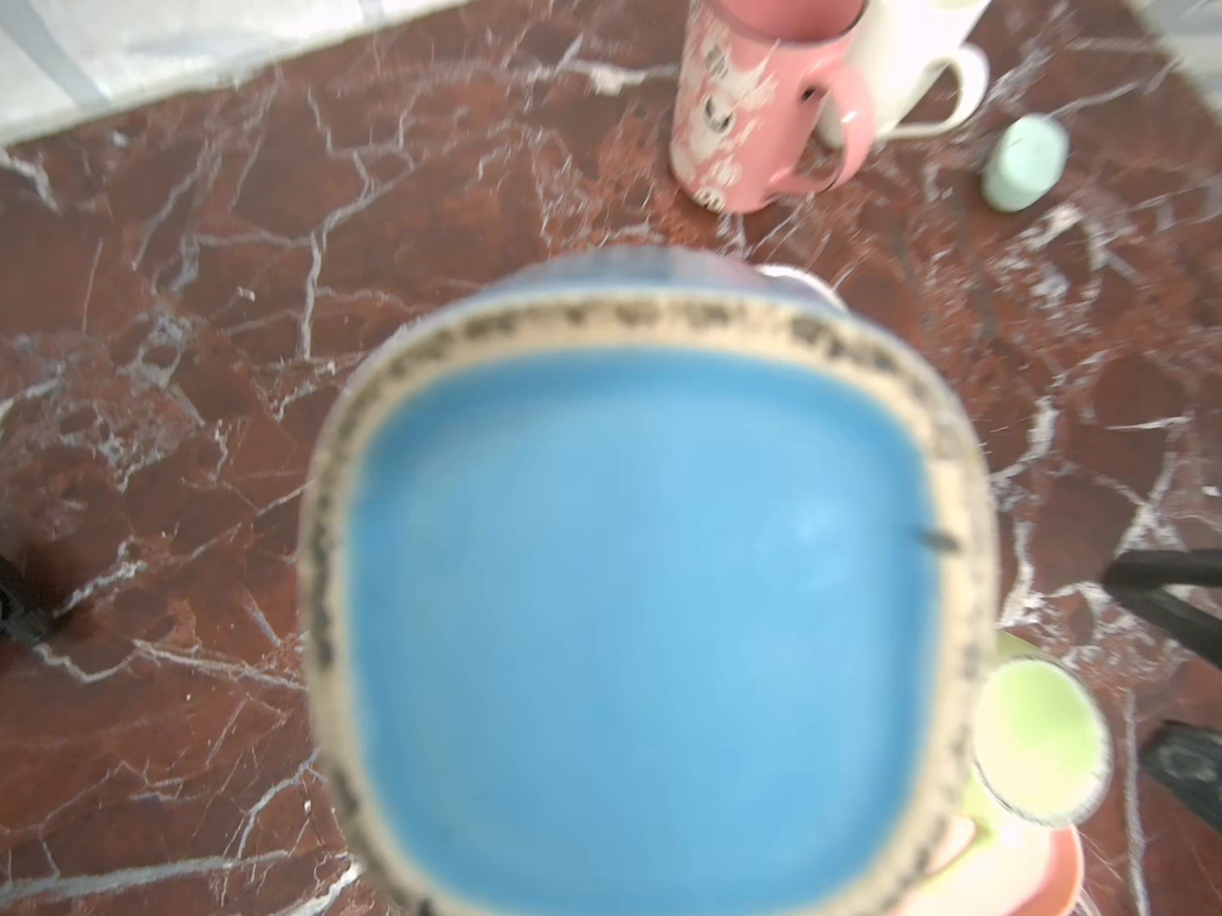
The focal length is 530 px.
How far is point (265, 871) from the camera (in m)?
0.263
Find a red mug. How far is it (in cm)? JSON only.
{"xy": [763, 50], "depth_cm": 25.0}
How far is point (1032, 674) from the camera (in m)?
0.201
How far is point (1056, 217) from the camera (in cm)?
38.0
